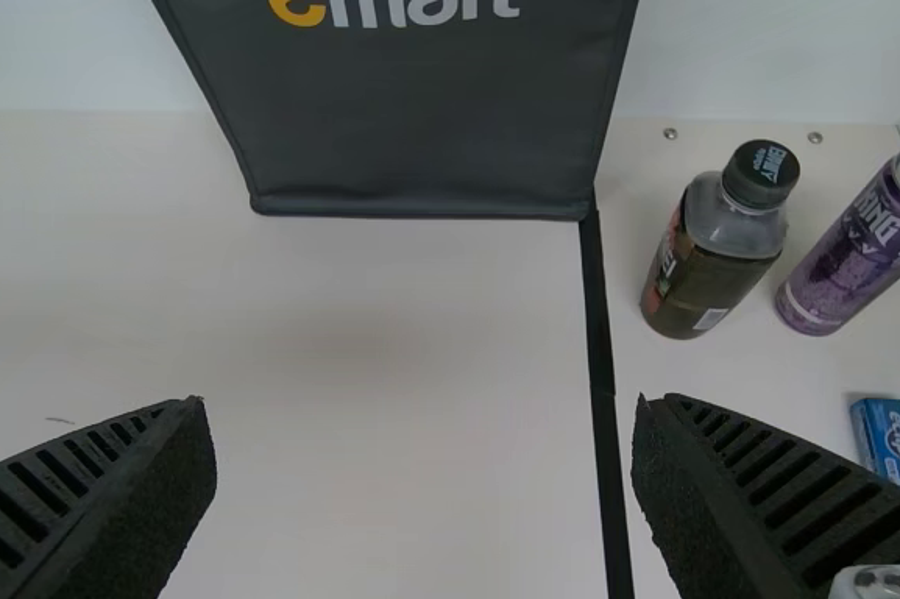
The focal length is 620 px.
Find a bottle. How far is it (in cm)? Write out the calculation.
Position in the image: (724, 237)
Edge pixels: (673, 217), (773, 262)
Size in the image = √((773 - 673)² + (262 - 217)²) = 110 px
Actual size ≈ 6.9 cm
Distance from the camera = focal length × actual size / size in the image = 620 × 6.9 / 110 = 38.9 cm
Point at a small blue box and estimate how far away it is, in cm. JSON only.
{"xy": [888, 425], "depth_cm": 44.4}
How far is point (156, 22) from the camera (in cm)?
51.1
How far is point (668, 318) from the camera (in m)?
0.467
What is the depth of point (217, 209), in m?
0.541
